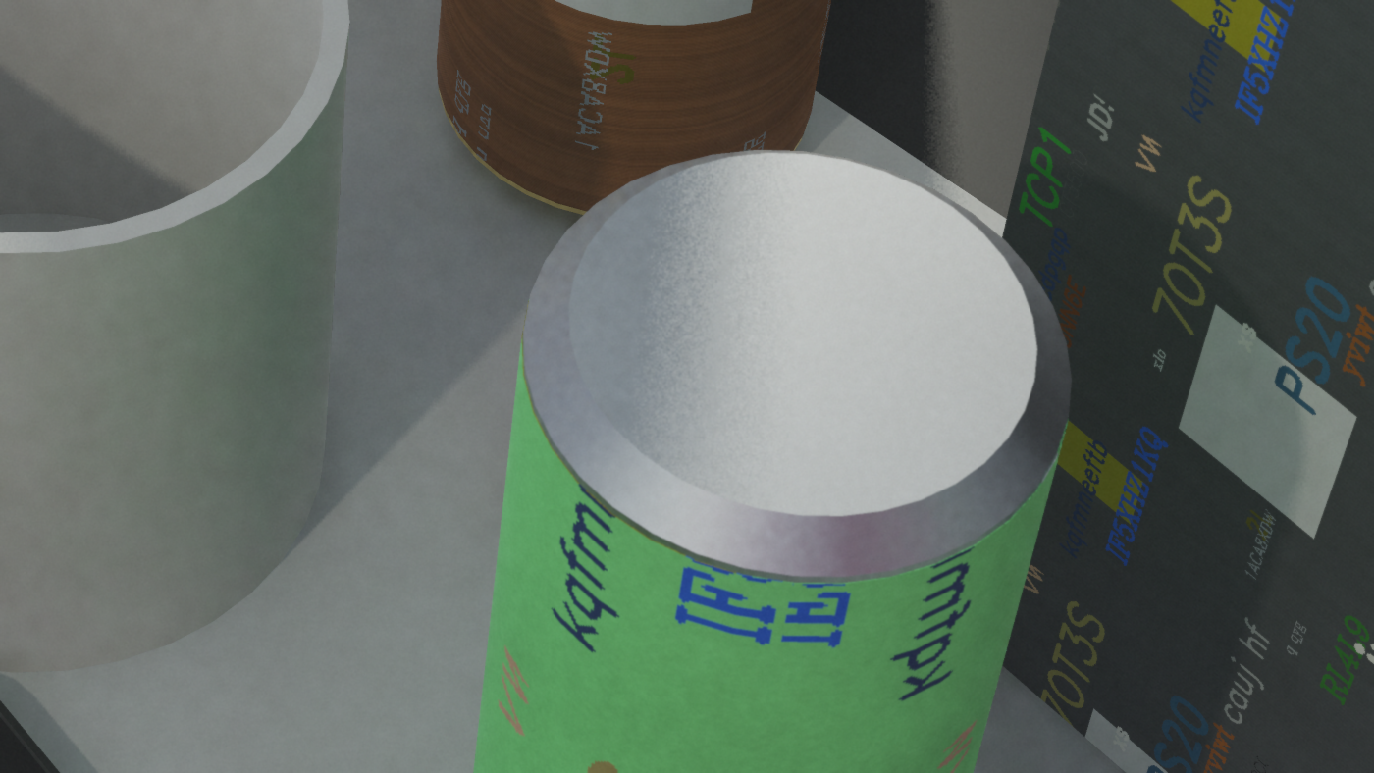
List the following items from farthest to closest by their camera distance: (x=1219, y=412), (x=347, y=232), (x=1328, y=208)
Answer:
1. (x=347, y=232)
2. (x=1219, y=412)
3. (x=1328, y=208)

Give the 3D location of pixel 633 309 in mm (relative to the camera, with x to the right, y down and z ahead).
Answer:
(-5, -7, 412)

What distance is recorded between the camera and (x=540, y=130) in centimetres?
58.3

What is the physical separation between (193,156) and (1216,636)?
0.149 m

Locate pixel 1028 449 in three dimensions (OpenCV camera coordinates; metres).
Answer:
(0.032, 0.006, 0.408)

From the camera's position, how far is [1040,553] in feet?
1.757

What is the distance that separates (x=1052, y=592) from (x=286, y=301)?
0.103 m

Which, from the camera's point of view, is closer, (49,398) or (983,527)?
(983,527)

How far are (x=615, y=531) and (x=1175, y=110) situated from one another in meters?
0.100

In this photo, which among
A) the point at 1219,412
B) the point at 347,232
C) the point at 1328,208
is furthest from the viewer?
the point at 347,232

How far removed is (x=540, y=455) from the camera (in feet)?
1.347

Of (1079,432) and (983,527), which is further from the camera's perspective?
(1079,432)

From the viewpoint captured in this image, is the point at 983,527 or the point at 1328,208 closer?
the point at 983,527

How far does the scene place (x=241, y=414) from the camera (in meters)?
0.520

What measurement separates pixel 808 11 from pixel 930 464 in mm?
183

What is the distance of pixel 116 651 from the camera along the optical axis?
0.541 metres

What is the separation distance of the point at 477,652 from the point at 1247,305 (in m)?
0.121

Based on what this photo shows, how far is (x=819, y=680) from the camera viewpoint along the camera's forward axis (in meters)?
0.412

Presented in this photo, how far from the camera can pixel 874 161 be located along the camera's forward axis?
24.00 inches

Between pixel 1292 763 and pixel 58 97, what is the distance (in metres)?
0.181

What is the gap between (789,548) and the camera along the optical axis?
0.399m

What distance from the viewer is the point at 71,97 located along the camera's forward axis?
565 millimetres

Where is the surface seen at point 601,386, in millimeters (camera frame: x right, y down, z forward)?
(-8, 0, 405)
